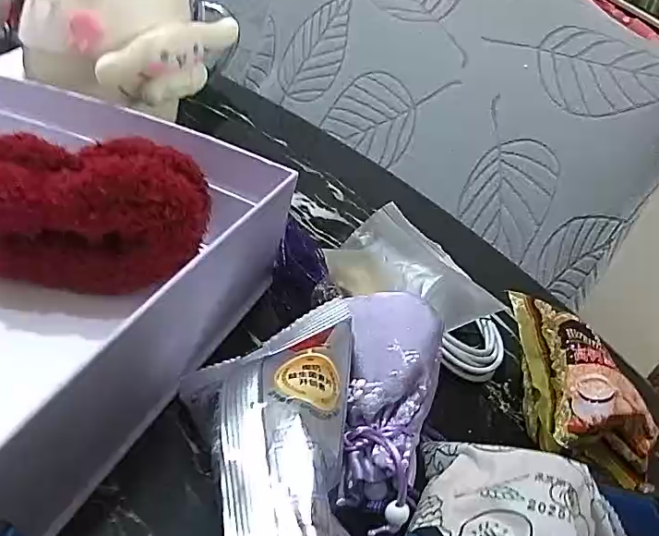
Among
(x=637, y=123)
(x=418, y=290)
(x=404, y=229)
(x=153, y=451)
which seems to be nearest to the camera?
(x=153, y=451)

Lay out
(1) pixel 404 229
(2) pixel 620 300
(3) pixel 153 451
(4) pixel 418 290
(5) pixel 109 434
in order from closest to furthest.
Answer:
1. (5) pixel 109 434
2. (3) pixel 153 451
3. (4) pixel 418 290
4. (1) pixel 404 229
5. (2) pixel 620 300

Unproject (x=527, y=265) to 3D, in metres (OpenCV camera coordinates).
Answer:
(0.164, -0.007, 0.450)

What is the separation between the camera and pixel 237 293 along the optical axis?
0.224m

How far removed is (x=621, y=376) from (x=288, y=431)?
0.169 metres

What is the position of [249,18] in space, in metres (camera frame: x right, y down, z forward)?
(-0.073, -0.273, 0.573)

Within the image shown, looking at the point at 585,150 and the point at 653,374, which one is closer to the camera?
the point at 585,150

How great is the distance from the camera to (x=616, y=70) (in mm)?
416

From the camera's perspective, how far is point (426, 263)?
25.0 cm

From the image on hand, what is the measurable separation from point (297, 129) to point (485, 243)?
6.63 inches

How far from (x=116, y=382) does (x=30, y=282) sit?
9.9cm

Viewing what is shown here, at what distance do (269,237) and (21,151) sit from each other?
0.351 ft

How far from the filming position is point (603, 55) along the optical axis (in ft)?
1.398

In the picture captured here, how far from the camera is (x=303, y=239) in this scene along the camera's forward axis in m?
0.270

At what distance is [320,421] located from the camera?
0.151 m

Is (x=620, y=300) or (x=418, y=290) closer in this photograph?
(x=418, y=290)

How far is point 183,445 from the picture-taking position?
183mm

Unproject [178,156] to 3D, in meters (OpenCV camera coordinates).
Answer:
(-0.058, -0.046, 0.218)

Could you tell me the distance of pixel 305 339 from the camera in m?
0.183

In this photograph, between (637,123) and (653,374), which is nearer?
(637,123)

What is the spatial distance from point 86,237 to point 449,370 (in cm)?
16.7

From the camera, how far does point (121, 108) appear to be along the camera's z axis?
256 mm

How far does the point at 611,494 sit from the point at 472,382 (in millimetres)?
93
